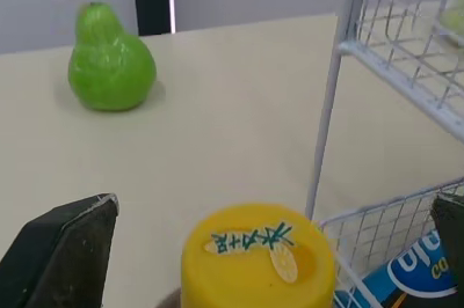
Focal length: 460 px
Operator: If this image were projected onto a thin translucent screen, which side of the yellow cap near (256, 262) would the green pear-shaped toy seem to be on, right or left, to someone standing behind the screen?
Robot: Right
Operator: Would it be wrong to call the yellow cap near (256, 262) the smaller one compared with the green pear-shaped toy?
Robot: No
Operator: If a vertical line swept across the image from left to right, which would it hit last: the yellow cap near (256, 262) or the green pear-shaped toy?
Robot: The yellow cap
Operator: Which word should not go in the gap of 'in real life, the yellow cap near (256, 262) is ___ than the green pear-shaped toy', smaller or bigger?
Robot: Bigger
